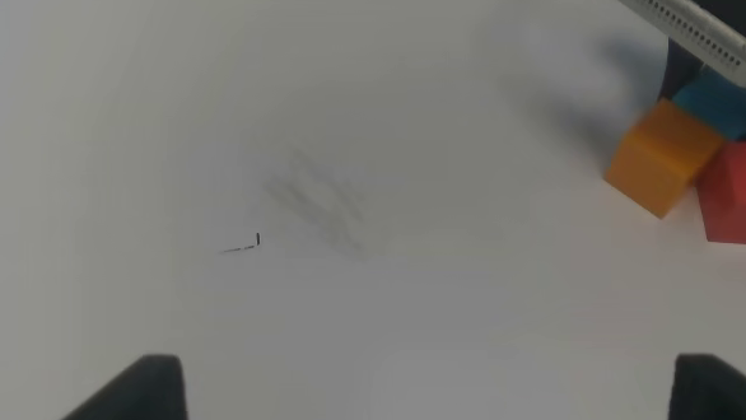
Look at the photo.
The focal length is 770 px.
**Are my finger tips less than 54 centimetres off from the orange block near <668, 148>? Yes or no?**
Yes.

